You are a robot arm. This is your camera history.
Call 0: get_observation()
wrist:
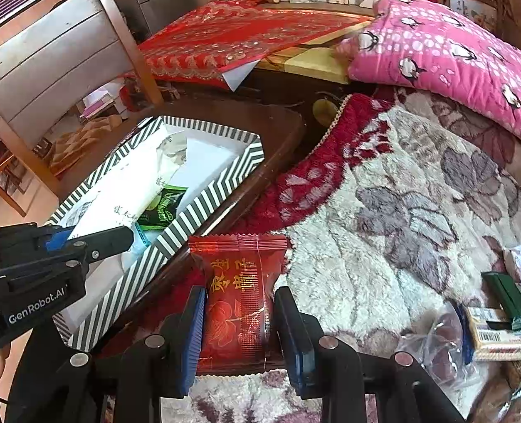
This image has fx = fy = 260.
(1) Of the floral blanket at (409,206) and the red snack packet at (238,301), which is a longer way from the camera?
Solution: floral blanket
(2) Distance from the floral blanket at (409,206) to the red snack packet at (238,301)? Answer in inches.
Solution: 10.2
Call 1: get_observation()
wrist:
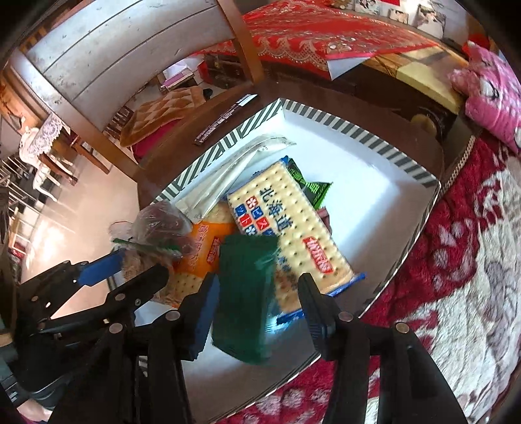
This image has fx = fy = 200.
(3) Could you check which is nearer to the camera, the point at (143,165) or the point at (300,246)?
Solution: point at (300,246)
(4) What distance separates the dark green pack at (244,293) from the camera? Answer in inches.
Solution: 4.9
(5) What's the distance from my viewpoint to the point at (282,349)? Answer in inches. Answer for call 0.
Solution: 3.2
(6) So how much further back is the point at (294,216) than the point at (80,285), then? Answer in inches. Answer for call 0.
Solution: 7.5
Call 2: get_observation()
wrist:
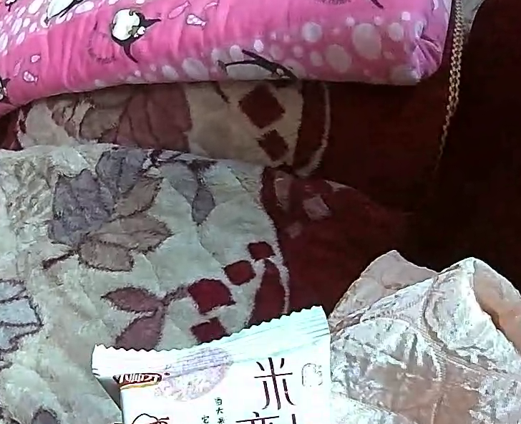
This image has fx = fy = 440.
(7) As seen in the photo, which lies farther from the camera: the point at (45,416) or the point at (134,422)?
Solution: point at (45,416)
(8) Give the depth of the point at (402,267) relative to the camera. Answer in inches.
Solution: 8.8
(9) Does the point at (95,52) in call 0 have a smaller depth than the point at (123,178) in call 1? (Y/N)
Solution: Y
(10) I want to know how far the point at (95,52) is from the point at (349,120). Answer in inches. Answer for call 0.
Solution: 20.8
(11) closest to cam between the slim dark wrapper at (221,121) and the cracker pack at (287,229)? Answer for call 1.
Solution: cracker pack
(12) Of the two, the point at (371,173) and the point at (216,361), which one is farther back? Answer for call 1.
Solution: point at (371,173)
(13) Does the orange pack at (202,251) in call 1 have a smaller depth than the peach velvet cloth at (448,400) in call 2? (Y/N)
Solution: N
